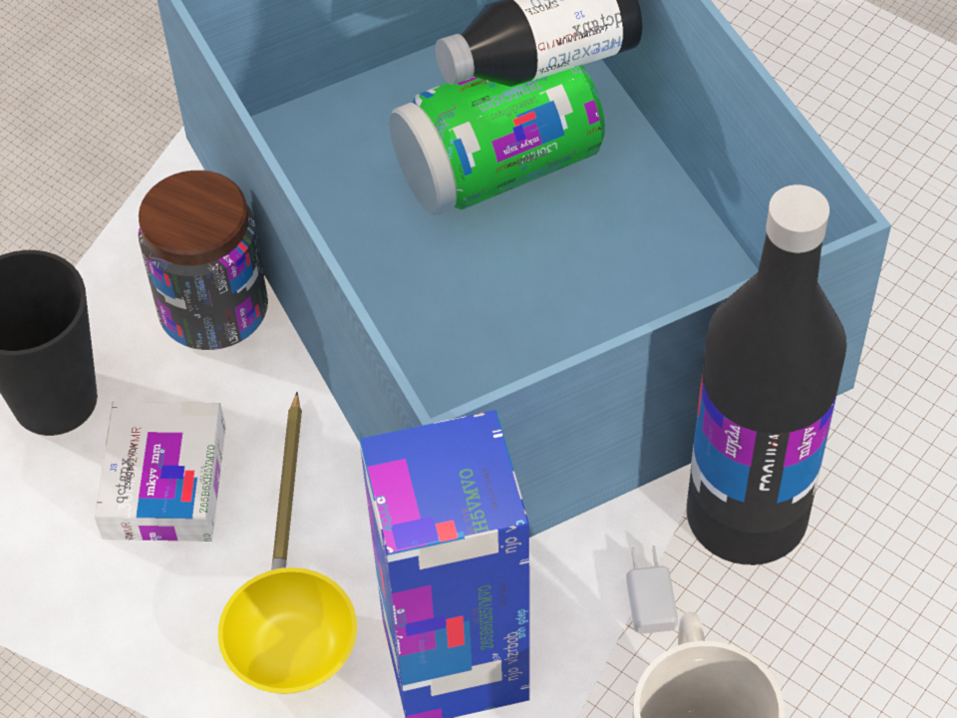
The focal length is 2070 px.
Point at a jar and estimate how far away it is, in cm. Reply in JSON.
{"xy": [493, 136], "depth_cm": 136.1}
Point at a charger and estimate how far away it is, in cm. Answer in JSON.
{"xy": [651, 597], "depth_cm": 123.3}
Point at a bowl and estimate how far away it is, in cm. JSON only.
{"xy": [287, 630], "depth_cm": 123.8}
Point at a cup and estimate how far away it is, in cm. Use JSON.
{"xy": [53, 369], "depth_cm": 125.6}
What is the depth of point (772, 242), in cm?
104.7
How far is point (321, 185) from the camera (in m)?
1.433
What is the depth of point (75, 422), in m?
1.321
